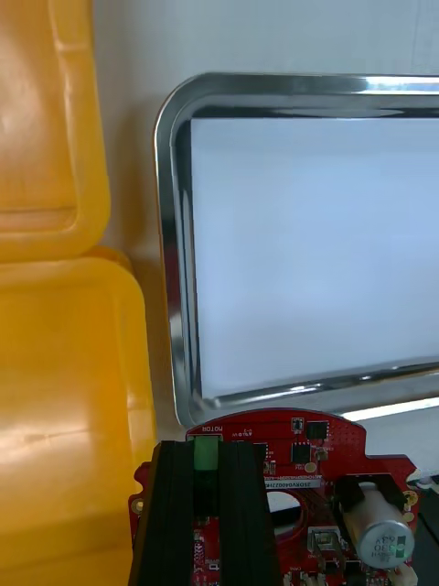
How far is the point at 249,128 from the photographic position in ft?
0.784

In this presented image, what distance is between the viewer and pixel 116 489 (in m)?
0.306

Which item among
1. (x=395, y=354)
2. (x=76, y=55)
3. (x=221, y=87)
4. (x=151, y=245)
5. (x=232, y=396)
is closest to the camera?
(x=76, y=55)

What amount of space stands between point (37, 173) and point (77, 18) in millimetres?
100

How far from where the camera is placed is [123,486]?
0.306 m

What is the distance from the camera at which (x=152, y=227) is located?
250 millimetres

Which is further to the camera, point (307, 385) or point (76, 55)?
point (307, 385)

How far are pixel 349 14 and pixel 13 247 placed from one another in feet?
0.835

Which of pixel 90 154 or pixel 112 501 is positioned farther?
pixel 112 501

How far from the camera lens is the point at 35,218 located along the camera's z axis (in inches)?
7.11

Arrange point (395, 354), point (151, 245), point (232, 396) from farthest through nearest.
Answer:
point (395, 354) → point (232, 396) → point (151, 245)

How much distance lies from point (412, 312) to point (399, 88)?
0.182 metres

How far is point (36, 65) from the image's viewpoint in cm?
20.7

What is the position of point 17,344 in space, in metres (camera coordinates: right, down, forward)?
(-0.137, 0.043, 0.254)

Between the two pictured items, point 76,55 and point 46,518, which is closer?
point 76,55

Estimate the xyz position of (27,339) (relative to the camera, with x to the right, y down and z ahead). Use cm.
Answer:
(-13.0, 3.9, 25.4)

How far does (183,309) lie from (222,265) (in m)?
0.045

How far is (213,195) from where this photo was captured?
0.814 feet

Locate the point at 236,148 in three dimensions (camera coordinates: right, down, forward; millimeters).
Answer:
(17, -91, 242)

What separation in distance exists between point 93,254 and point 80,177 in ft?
0.124

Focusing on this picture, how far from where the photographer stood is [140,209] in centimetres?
24.5

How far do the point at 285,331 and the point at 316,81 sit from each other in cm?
17.8

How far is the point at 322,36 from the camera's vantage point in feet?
0.771
